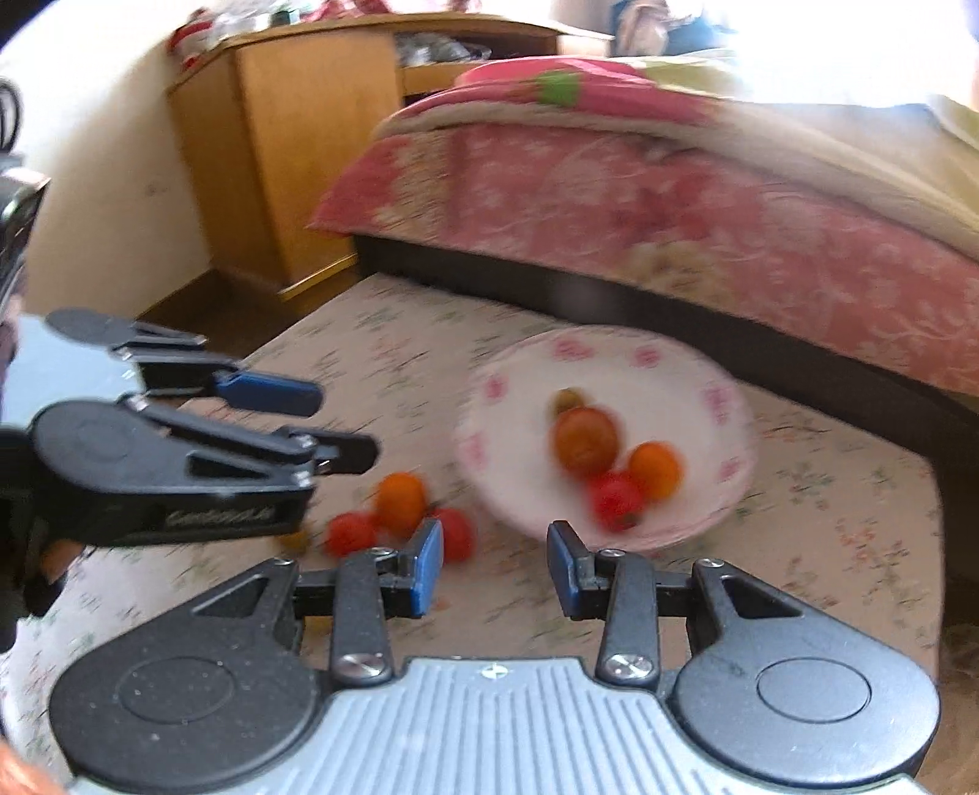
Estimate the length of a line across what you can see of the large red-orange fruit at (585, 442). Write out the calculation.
True size ~ 3.9 cm
Endpoints: (554, 456), (618, 429)
Apparent size = sqrt((618 - 554)**2 + (456 - 429)**2) = 69 px
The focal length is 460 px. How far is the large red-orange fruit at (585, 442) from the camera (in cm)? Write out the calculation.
Depth = focal length * true size / apparent size = 460 * 3.9 / 69 = 26.0 cm
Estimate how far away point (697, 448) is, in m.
0.269
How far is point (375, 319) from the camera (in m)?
0.425
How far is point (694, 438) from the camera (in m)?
0.274
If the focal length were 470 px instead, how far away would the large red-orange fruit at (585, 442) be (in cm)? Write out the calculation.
Depth = focal length * true size / apparent size = 470 * 3.9 / 69 = 26.6 cm
